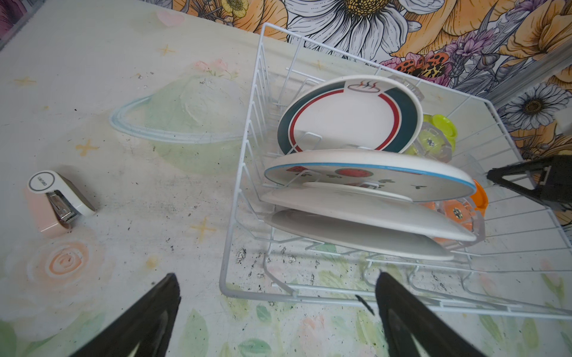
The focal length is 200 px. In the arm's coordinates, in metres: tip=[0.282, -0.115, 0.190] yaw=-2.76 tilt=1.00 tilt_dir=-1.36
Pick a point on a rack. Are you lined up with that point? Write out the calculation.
Rack: pixel (277, 257)
Going straight down, the gripper lands at: (238, 291)
Gap right in the image ~ 0.048 m
Gap up in the image ~ 0.038 m
Image right, in the arm's axes = (cos(yaw), sin(yaw)) = (cos(-2.76), sin(-2.76)) = (-0.928, -0.372)
Image up, in the arm's axes = (-sin(yaw), cos(yaw)) = (0.372, -0.928)
Move = gap right * image right + gap up * image up = 0.048 * (-0.928, -0.372) + 0.038 * (0.372, -0.928) = (-0.030, -0.053) m
Goal = tip + move = (0.282, -0.115) + (-0.030, -0.053) = (0.252, -0.168) m
Distance to move = sqrt((-0.030)**2 + (-0.053)**2) = 0.061 m
Lined up (within 0.02 m)? 0.061 >= 0.02, so no
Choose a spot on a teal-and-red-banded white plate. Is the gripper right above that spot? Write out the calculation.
Teal-and-red-banded white plate: pixel (360, 110)
Going straight down, the gripper lands at: (238, 291)
Gap right in the image ~ 0.110 m
Gap up in the image ~ 0.170 m
Image right, in the arm's axes = (cos(yaw), sin(yaw)) = (cos(-2.76), sin(-2.76)) = (-0.928, -0.372)
Image up, in the arm's axes = (-sin(yaw), cos(yaw)) = (0.372, -0.928)
Move = gap right * image right + gap up * image up = 0.110 * (-0.928, -0.372) + 0.170 * (0.372, -0.928) = (-0.039, -0.199) m
Goal = tip + move = (0.282, -0.115) + (-0.039, -0.199) = (0.243, -0.314) m
Distance to move = sqrt((-0.039)**2 + (-0.199)**2) = 0.203 m
Lined up (within 0.02 m)? 0.203 >= 0.02, so no
